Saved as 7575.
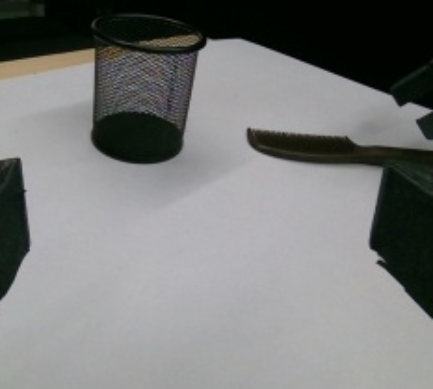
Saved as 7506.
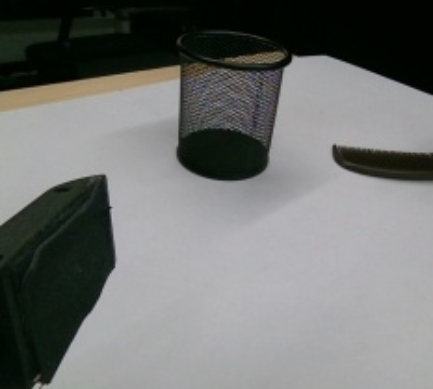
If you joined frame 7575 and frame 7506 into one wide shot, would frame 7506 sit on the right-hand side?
no
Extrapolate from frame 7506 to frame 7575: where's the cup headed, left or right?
left
